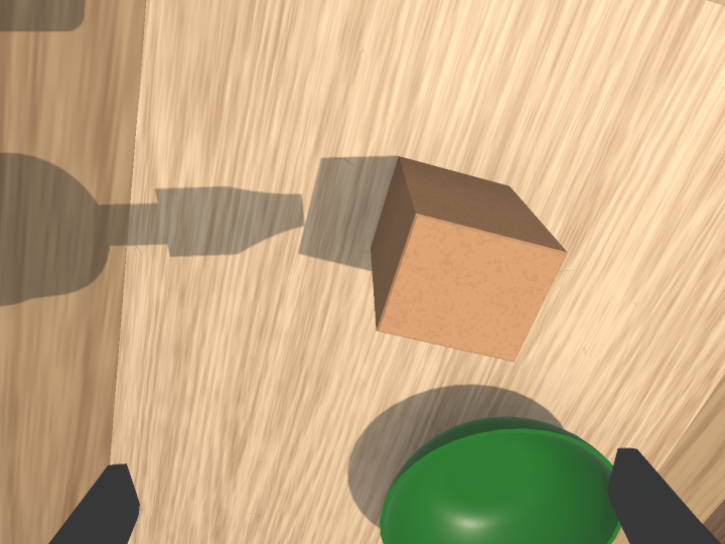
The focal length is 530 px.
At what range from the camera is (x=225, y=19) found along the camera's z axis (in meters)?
0.24

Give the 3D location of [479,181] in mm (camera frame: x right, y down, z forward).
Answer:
(58, -45, 265)

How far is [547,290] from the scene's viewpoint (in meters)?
0.21

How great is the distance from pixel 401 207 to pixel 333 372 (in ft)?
0.46

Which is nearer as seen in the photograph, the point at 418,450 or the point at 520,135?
the point at 520,135

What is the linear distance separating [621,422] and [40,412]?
374mm

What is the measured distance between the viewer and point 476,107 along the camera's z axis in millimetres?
258

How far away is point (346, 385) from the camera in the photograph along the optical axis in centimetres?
33.1

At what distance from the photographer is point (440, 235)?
0.643 ft

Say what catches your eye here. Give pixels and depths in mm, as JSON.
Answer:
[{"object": "box", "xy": [459, 261], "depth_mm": 201}, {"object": "bowl", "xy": [501, 488], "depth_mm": 368}]

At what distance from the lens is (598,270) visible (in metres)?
0.30

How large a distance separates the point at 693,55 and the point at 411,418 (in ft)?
0.82

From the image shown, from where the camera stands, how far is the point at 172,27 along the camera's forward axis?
0.790 ft

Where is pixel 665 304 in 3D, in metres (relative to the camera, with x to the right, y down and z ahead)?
(0.175, 0.019, 0.309)

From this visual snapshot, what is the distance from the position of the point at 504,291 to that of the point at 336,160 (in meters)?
0.11

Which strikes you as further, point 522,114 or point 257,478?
point 257,478

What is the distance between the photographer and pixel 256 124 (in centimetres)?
26.0

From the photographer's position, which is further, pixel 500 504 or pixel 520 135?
pixel 500 504
